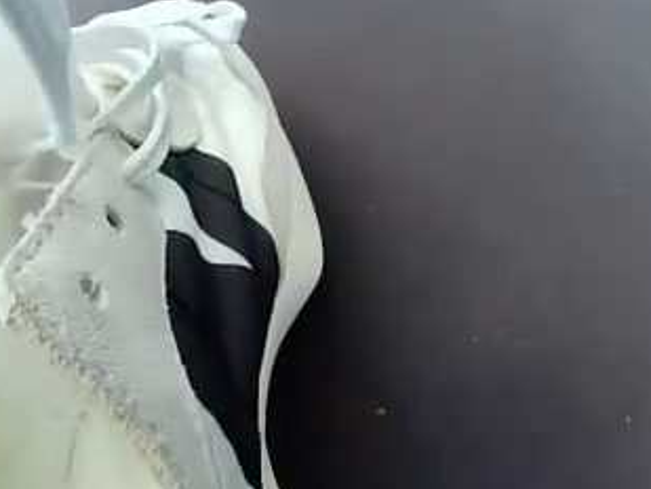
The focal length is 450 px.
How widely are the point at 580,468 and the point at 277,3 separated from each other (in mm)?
291

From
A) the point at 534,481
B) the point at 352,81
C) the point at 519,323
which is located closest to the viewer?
the point at 534,481

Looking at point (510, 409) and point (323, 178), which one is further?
point (323, 178)

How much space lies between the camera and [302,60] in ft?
0.756

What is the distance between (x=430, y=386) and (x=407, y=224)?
0.065 meters

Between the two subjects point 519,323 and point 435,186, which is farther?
point 435,186

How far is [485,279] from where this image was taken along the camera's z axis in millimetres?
166

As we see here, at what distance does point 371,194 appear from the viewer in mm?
190

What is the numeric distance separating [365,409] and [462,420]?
37 millimetres

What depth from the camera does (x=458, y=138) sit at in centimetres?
19.1

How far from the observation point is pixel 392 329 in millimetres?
167

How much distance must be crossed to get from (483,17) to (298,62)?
0.352 ft

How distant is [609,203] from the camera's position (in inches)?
6.44

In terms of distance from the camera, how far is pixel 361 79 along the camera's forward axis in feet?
0.708

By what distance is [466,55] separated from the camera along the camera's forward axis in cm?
20.6

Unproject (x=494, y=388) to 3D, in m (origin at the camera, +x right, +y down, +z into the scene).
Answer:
(0.064, 0.049, 0.150)

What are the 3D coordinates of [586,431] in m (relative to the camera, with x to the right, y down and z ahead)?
(0.101, 0.061, 0.135)

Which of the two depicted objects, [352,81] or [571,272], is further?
[352,81]

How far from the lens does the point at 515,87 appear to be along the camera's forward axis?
0.635 ft

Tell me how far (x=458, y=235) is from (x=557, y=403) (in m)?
0.075

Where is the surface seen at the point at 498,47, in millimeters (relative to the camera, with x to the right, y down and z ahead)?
(92, -106, 204)

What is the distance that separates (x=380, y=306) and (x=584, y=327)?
0.273 ft

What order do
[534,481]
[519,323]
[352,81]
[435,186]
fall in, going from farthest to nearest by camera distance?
[352,81], [435,186], [519,323], [534,481]
